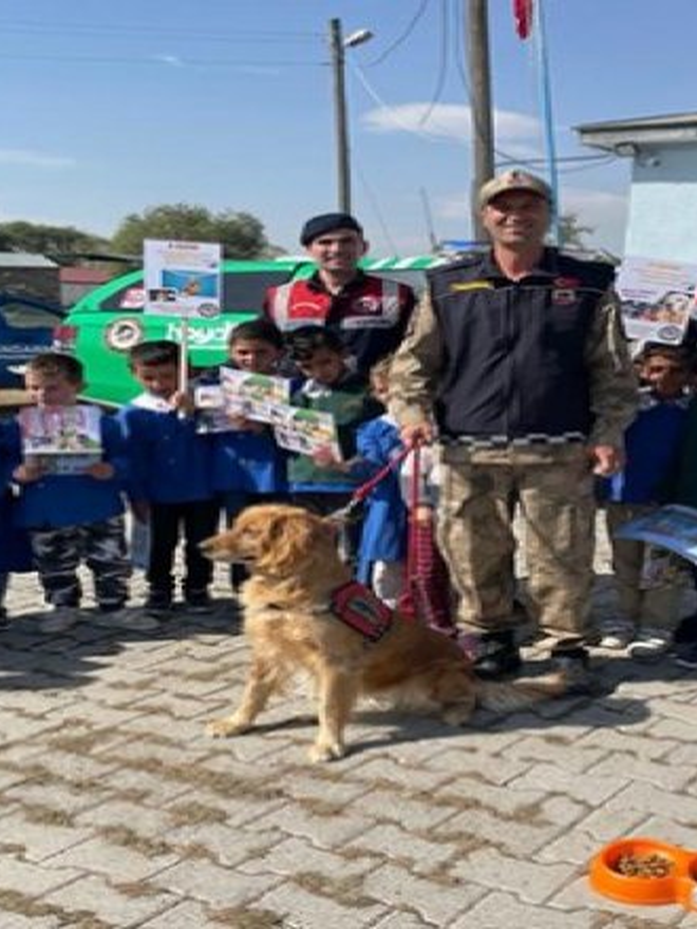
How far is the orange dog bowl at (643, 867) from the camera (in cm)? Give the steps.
Endpoints: (587, 869), (683, 868)
Physical span ≈ 27.5 cm
Span in the image = sqrt((683 - 587)^2 + (869 - 868)^2) = 96 px
Focal length ≈ 1100 px
Depth = focal length * physical span / span in the image = 1100 * 27.5 / 96 = 315.1 cm
